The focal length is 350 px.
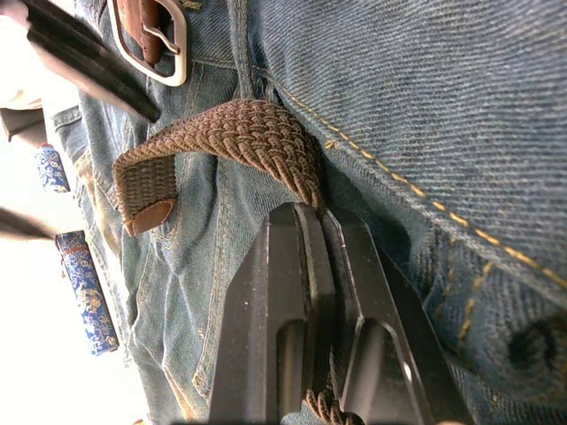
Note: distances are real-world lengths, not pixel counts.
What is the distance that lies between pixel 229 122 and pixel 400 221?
54 mm

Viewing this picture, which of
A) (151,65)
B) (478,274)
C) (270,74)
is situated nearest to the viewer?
(478,274)

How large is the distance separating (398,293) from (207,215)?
0.419ft

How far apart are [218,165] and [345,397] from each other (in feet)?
0.377

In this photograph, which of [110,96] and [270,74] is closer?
[270,74]

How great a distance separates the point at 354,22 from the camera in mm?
80

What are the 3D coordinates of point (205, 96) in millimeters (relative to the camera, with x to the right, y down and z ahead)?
(-33, -51, 154)

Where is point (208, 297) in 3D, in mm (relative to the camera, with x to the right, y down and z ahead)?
(-40, 47, 190)

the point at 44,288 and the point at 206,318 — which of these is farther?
the point at 44,288

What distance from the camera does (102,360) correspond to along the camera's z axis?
575 mm

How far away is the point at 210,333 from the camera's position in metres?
0.199

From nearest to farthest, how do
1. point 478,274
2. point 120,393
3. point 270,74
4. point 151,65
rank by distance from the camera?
1. point 478,274
2. point 270,74
3. point 151,65
4. point 120,393

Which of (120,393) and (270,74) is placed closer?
(270,74)

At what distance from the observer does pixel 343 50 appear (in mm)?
83

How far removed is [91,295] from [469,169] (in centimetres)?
63.0

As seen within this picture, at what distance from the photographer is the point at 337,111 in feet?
0.291

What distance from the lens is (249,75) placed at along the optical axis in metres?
0.119

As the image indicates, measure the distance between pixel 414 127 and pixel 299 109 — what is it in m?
0.037

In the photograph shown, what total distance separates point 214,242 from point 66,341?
1.851 feet

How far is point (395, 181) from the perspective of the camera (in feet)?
0.248

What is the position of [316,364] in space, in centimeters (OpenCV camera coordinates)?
(0.7, 2.9, 6.6)

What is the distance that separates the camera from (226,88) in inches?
5.53

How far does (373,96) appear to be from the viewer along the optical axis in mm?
79
